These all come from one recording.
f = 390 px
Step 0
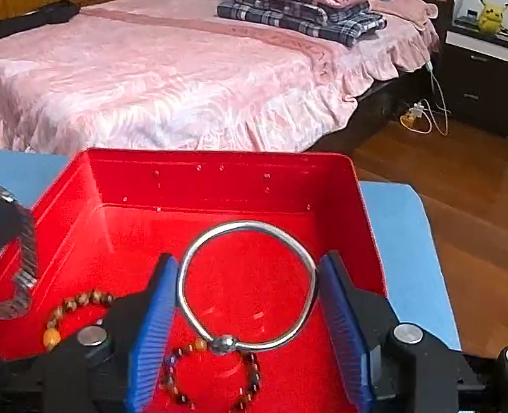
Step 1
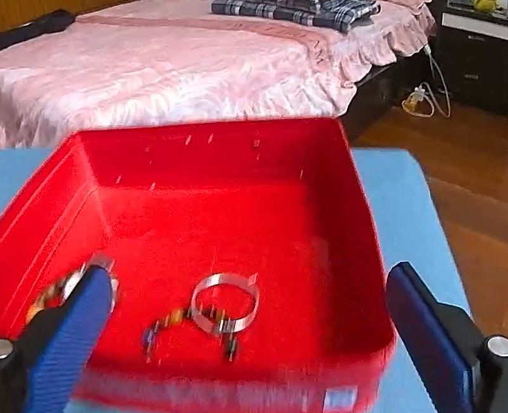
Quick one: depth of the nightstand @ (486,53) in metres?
1.485 m
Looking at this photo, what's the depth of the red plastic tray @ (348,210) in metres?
0.259 m
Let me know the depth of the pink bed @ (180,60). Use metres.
0.901 m
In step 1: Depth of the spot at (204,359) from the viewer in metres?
0.224 m
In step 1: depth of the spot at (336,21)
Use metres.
1.150 m
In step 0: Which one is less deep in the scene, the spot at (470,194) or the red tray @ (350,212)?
the red tray @ (350,212)
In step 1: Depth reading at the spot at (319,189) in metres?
0.340 m
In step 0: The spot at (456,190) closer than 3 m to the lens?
yes
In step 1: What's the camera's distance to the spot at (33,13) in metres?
2.522 m
